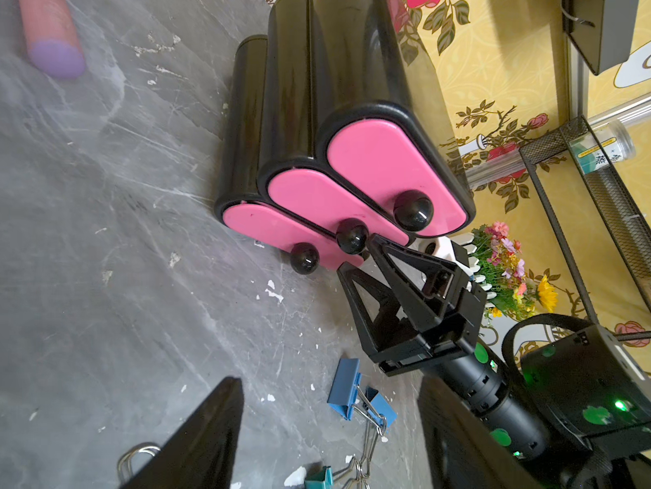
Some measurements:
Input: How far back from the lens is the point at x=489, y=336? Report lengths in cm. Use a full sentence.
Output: In camera coordinates, the point at x=489, y=336 has a depth of 71.5 cm.
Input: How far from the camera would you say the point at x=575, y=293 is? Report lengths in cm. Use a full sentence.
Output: The point at x=575, y=293 lies at roughly 63.1 cm from the camera.
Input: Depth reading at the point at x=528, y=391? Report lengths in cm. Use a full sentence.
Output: From the lens, the point at x=528, y=391 is about 22.0 cm away.
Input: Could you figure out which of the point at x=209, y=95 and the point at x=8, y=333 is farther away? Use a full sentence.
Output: Ranking the point at x=209, y=95 and the point at x=8, y=333 by depth, the farther comes out as the point at x=209, y=95.
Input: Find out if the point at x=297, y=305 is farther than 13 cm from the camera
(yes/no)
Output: yes
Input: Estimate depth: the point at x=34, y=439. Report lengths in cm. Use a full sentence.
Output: The photo places the point at x=34, y=439 at a depth of 14.0 cm.
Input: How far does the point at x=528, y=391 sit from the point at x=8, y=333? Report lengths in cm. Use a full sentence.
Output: Between the point at x=8, y=333 and the point at x=528, y=391, the distance is 33.8 cm.
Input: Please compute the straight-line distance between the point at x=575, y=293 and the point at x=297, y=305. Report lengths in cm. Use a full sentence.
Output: Between the point at x=575, y=293 and the point at x=297, y=305, the distance is 68.5 cm.
